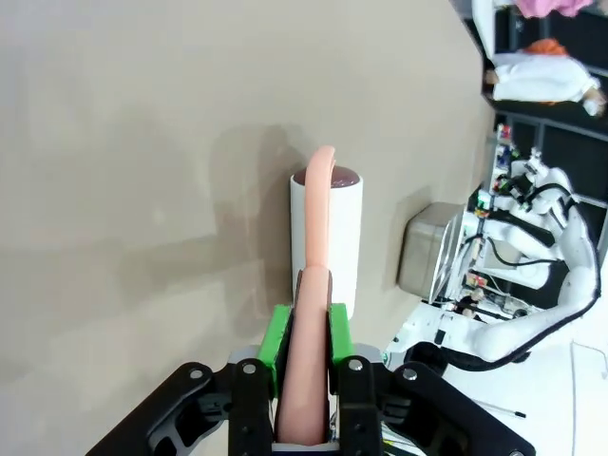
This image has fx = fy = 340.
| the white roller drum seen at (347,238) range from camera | 7.8 in |
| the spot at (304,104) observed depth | 8.3 in |
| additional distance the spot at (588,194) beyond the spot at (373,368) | 116.5 in |
